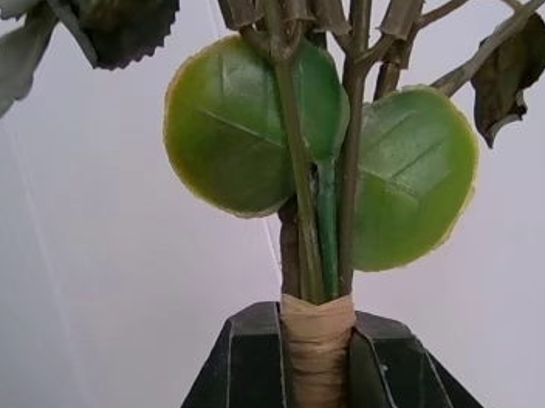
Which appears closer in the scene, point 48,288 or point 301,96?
point 301,96

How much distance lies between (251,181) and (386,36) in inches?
1.15

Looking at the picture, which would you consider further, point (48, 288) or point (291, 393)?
point (48, 288)

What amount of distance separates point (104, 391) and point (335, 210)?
0.821 metres

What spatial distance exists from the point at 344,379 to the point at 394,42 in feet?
0.165

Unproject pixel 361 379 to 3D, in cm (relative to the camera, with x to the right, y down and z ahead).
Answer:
(1.2, 2.3, 7.8)

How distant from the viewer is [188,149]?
9.0 cm

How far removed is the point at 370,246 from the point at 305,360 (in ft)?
0.067

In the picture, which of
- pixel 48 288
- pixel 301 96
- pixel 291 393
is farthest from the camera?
pixel 48 288

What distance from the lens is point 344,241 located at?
3.53 inches

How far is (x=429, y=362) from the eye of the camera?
74mm

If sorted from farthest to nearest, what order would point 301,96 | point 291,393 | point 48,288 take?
point 48,288 > point 301,96 > point 291,393

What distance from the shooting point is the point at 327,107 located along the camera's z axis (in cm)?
9.0

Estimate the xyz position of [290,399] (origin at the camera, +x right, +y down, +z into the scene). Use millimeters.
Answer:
(2, 22, 67)

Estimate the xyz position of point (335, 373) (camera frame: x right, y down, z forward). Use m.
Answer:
(0.009, 0.024, 0.086)

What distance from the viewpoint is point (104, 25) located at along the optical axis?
100 millimetres

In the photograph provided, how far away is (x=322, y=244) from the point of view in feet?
0.295

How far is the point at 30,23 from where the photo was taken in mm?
109

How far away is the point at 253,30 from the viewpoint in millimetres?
90

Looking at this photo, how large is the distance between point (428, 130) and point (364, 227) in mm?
18

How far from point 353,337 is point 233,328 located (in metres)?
0.018

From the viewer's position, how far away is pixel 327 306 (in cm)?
8.7

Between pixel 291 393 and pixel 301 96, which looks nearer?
pixel 291 393
